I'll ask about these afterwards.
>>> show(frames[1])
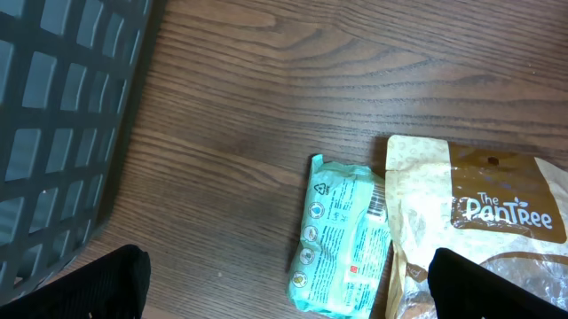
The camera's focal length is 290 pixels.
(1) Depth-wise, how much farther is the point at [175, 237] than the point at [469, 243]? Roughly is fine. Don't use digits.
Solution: seven centimetres
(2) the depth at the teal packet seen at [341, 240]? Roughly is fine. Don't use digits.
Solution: twenty-three centimetres
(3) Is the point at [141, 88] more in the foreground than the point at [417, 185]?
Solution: no
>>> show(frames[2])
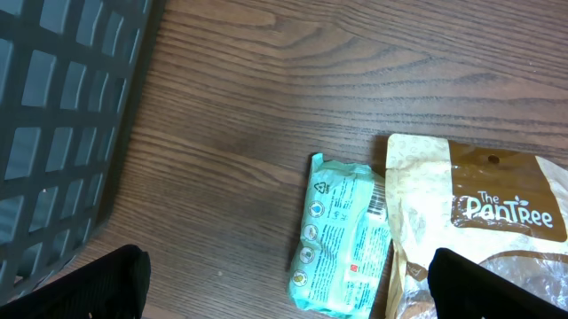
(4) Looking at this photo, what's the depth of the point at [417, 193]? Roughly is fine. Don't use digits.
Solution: twenty centimetres
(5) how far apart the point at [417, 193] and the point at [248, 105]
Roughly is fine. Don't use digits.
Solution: fifteen centimetres
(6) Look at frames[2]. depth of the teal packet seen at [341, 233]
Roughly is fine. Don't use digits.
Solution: twenty-three centimetres
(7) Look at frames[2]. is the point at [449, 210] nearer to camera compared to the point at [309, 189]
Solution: yes
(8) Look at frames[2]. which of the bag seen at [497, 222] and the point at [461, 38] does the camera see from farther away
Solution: the point at [461, 38]
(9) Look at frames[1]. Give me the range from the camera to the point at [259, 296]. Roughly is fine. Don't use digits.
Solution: twenty-six centimetres
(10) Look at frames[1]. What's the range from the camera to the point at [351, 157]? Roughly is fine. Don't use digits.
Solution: twenty-five centimetres
